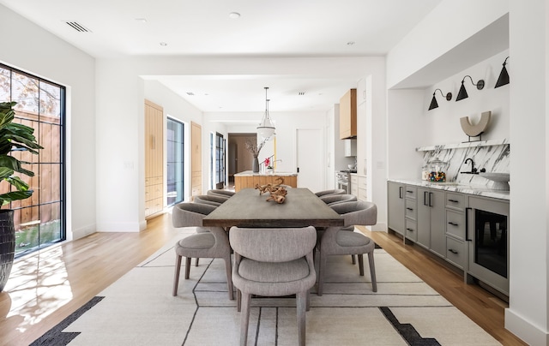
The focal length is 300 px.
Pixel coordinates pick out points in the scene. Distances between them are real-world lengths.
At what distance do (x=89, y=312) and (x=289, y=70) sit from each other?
13.2 feet

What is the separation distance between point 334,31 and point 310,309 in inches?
130

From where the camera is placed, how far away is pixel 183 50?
4539 mm

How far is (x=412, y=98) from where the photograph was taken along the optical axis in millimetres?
4672

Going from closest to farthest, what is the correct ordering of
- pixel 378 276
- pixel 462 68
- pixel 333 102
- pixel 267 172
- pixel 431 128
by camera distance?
pixel 378 276, pixel 462 68, pixel 431 128, pixel 267 172, pixel 333 102

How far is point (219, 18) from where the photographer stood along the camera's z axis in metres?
3.55

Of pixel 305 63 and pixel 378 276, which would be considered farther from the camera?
pixel 305 63

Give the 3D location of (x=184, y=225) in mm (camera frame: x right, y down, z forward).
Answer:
(-700, 412, 2363)

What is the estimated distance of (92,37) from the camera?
4.04 metres

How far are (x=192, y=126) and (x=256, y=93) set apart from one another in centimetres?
241

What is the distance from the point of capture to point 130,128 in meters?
4.86

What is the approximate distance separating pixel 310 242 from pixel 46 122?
4.02 meters

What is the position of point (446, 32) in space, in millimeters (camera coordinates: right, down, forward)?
(1796, -1474, 3160)

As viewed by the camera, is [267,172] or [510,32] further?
[267,172]

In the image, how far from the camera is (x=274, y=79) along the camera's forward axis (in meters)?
5.35

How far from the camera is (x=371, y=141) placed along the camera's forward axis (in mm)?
4816

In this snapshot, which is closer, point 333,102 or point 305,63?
point 305,63

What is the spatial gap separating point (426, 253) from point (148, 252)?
3420mm

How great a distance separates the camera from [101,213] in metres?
4.90

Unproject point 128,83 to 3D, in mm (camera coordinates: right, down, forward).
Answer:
(-2339, -1434, 4840)

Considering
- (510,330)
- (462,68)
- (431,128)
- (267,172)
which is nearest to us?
(510,330)

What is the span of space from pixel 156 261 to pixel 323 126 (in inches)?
285

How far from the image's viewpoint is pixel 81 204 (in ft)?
14.9
